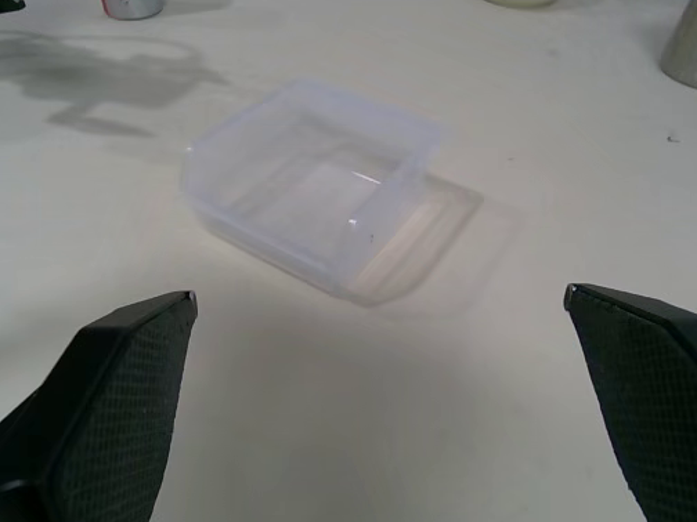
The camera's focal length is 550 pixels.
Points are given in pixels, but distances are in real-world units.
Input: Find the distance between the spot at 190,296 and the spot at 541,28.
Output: ~50.8 cm
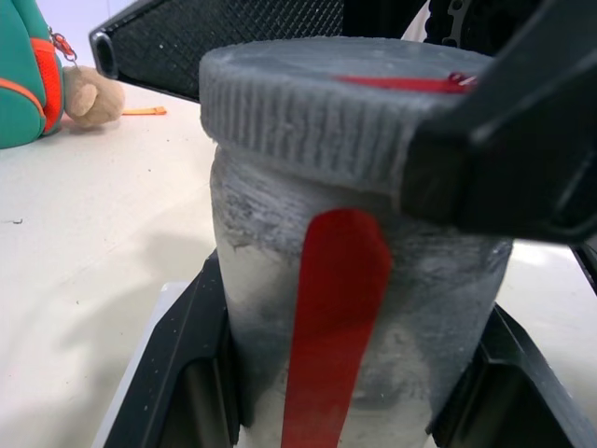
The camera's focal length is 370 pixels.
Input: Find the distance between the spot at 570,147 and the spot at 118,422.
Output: ~7.0 cm
